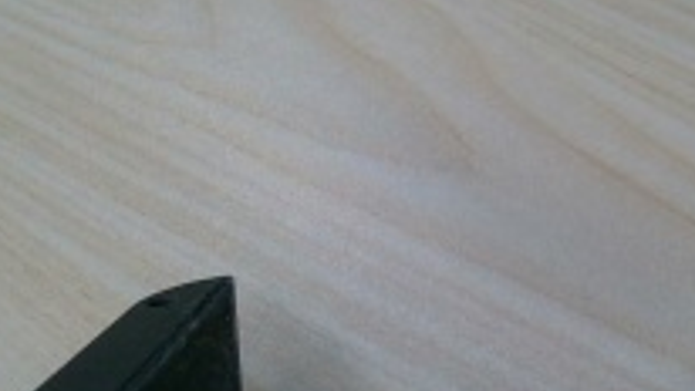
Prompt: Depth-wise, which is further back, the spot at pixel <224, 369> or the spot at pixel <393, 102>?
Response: The spot at pixel <393, 102>

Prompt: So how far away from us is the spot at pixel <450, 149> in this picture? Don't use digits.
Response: One hundred twenty-seven millimetres

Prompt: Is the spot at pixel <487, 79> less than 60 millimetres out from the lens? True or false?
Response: False

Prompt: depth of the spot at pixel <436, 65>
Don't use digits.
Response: One hundred thirty-seven millimetres

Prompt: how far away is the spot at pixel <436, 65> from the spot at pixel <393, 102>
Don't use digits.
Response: Twelve millimetres

